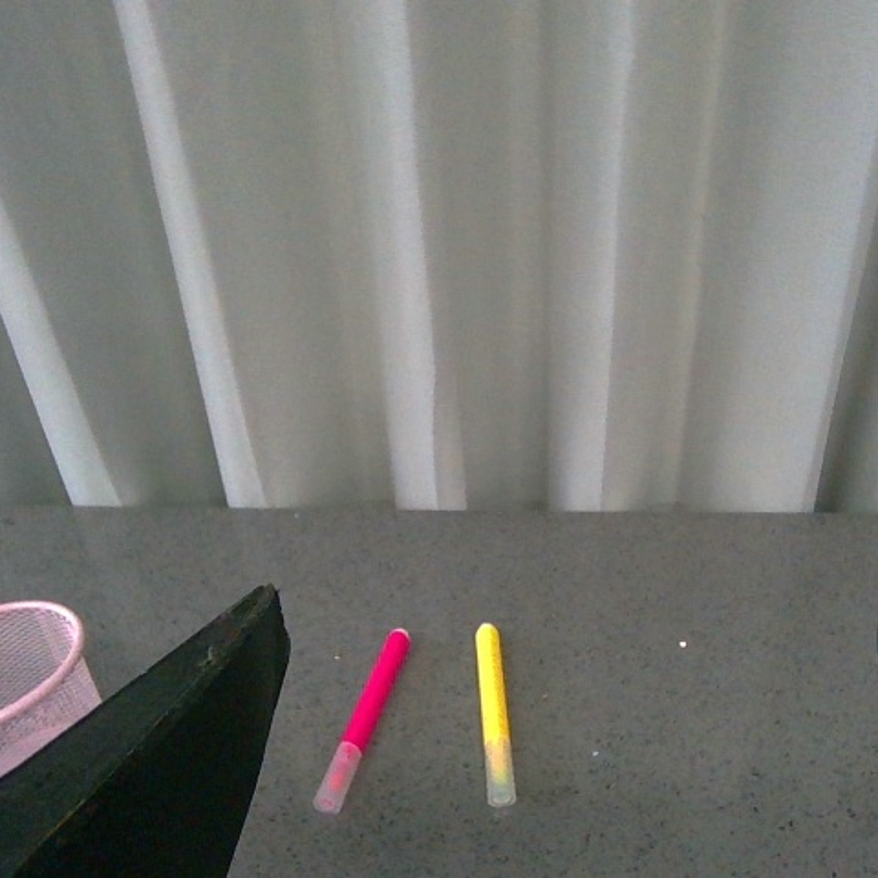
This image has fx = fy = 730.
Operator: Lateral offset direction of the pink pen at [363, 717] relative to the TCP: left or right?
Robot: left
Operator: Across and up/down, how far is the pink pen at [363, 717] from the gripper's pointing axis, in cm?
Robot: left: 9.8 centimeters, then down: 28.7 centimeters
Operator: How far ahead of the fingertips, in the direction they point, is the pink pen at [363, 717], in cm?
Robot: roughly 21.9 centimeters
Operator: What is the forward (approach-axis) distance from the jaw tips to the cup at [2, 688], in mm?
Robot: roughly 203 millimeters
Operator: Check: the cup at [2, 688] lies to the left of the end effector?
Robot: yes
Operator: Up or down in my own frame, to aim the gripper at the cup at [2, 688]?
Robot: down
